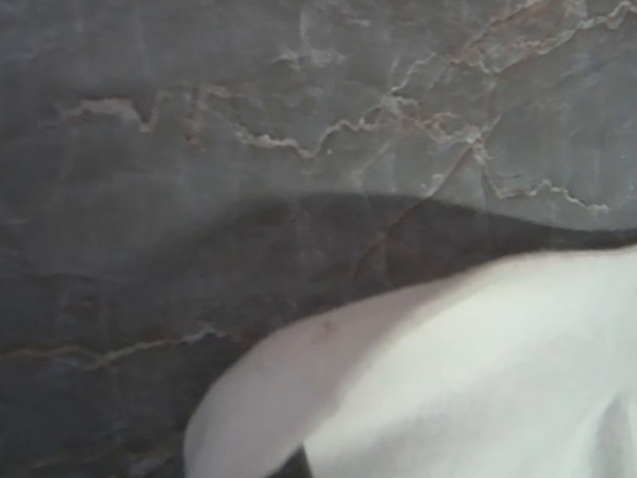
(1) Give me the depth of the held sock seen at (483, 412). [centimeters]
Solution: 13.7 cm.
(2) Distance between the held sock seen at (483, 412) and the point at (229, 232) please
[centimeters]
Solution: 8.4 cm.
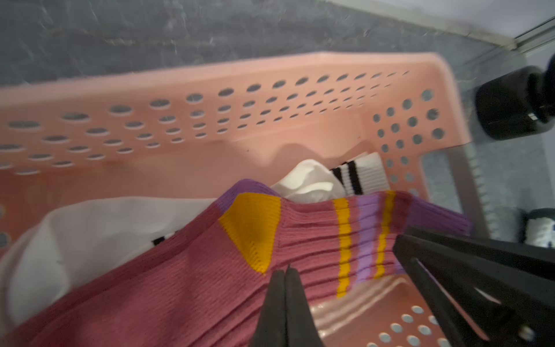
(3) Give me the depth of the maroon sock seen at (186, 285). [centimeters]
Solution: 11.9 cm.
(4) Distance between the maroon sock seen at (186, 285) and the point at (289, 226) please
[centimeters]
Solution: 7.3 cm.
